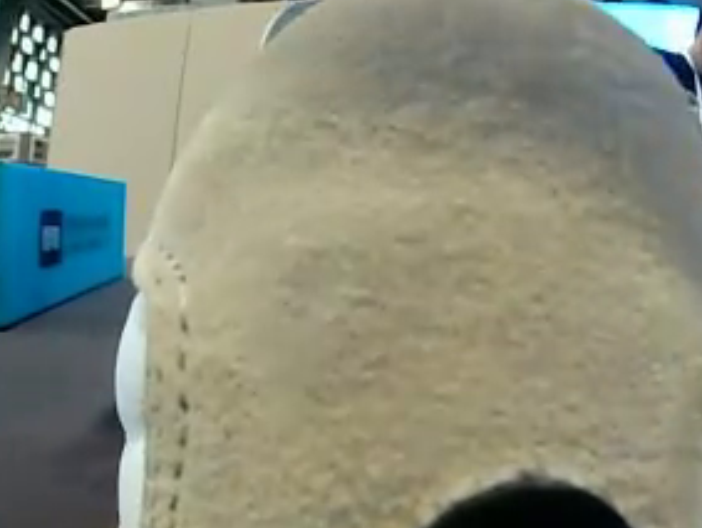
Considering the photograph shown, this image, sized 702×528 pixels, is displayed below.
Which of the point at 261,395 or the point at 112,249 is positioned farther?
the point at 112,249

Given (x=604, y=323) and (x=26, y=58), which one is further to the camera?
(x=26, y=58)

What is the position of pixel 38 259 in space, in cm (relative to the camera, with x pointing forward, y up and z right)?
(44.2, 1.3, -30.1)

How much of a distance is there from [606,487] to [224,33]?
103.07 inches

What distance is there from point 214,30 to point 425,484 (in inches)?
103.78

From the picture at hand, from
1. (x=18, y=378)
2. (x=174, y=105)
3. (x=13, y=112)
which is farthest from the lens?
(x=13, y=112)

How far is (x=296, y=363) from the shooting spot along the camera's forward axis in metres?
0.042

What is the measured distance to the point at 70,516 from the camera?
0.145m

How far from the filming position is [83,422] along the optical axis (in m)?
0.222

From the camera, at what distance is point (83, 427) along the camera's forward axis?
0.217 meters

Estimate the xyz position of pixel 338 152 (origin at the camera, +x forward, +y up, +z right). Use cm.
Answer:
(4.5, 1.0, -0.1)

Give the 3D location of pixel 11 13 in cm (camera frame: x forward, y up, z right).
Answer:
(458.7, 297.0, -392.1)

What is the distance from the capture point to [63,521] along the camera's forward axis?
0.141 m

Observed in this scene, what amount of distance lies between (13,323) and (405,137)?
467 mm

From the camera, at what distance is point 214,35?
2.314 meters

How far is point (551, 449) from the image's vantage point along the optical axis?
0.130ft

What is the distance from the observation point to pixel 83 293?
1.856ft

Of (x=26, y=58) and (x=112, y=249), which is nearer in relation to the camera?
(x=112, y=249)

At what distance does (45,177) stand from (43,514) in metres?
0.398

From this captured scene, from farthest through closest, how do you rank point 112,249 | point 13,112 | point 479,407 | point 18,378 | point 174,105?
1. point 13,112
2. point 174,105
3. point 112,249
4. point 18,378
5. point 479,407

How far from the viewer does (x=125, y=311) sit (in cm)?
48.5

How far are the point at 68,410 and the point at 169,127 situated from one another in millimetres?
2380
